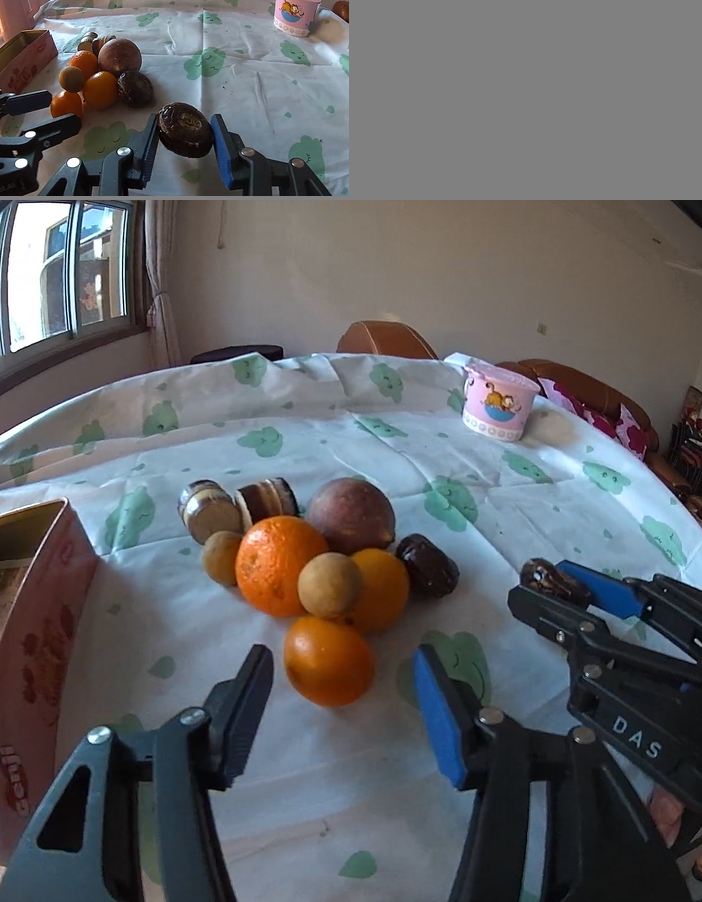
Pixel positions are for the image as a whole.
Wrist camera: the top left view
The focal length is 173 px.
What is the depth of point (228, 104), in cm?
16.2
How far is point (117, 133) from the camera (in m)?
0.138
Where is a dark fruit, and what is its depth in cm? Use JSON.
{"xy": [185, 129], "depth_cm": 9.9}
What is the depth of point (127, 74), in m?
0.155
